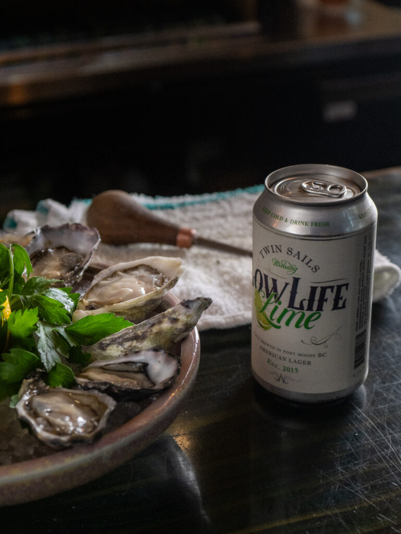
Question: narrower than 10 cm, the aluminum can at 312,283?
Answer: yes

Question: Not the length, the width: how wide is the wooden knife handle? Use a full sentence.
Answer: The span of the wooden knife handle from edge to edge is 3.3 cm.

Question: Of the wooden knife handle and the oyster at 152,331, which one is farther from the camera? Use a full sentence.
Answer: Of the oyster at 152,331 and the wooden knife handle, the one with the larger depth is the wooden knife handle.

Question: What is the longest dimension of the silver can rim? Use a full sentence.
Answer: The estimate for the length of the silver can rim is 5.4 cm.

Question: What's your best estimate of how long the can lid is? Use a full sentence.
Answer: Taking its longest dimension, the can lid measures about 5.3 cm.

